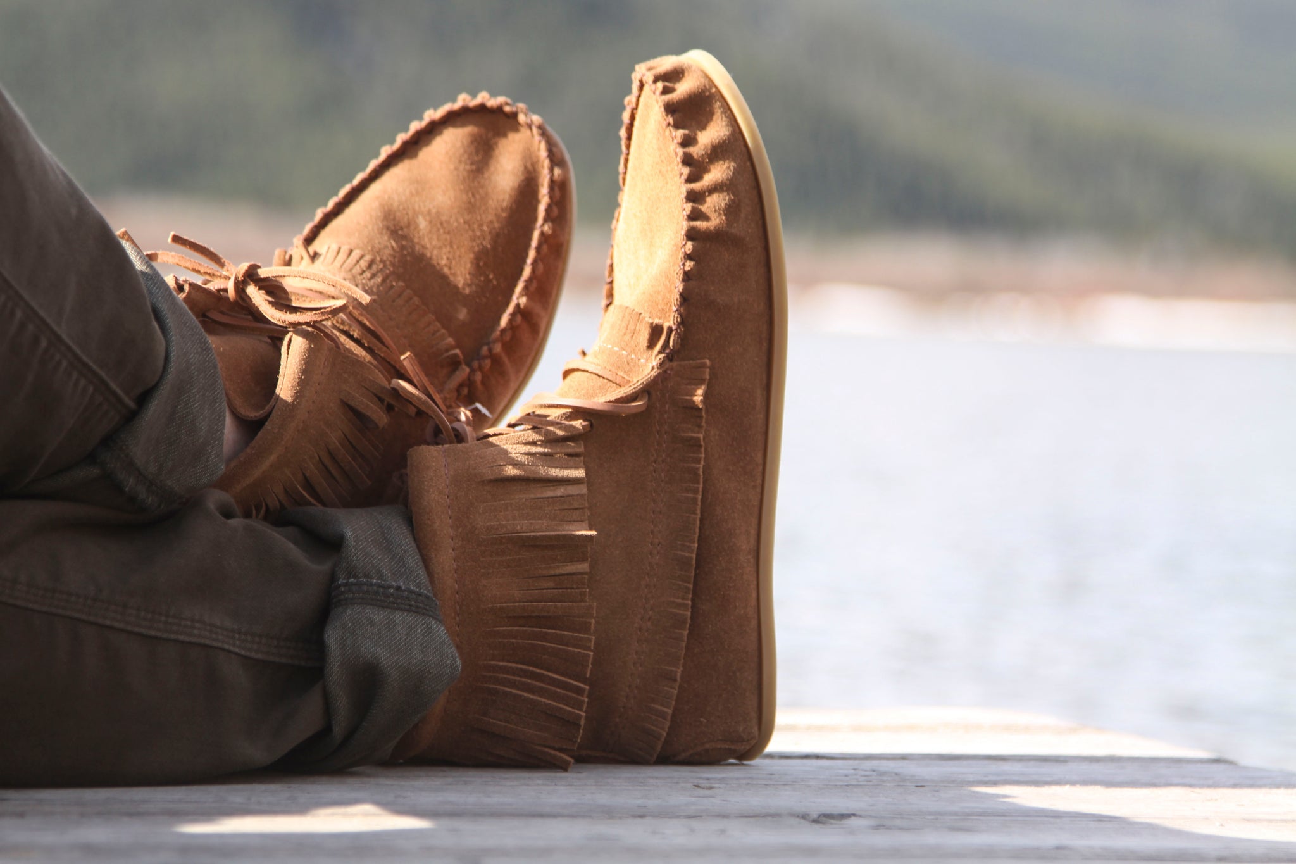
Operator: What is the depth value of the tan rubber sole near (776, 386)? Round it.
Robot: 29in
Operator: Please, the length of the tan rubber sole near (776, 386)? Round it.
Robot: 10in
